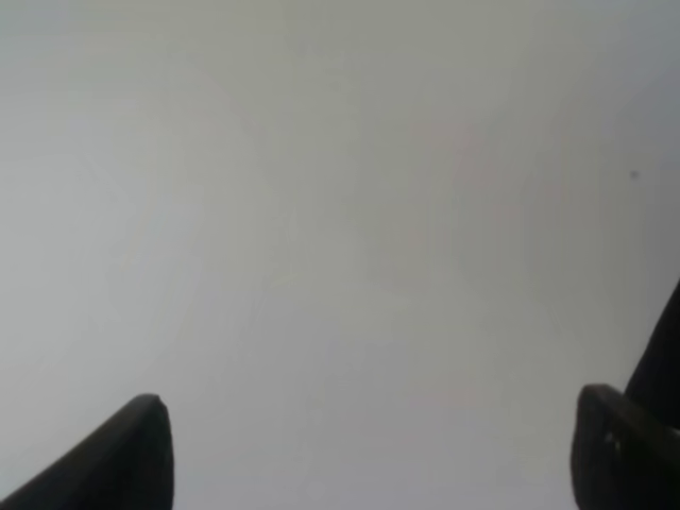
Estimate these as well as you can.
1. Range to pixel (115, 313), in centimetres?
27.1 cm
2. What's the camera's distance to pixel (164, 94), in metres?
0.251 m
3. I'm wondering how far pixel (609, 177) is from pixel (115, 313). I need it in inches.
8.0 in
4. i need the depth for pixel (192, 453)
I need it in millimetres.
279 mm
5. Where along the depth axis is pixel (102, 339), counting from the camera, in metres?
0.274 m
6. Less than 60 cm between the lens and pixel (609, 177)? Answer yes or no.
yes
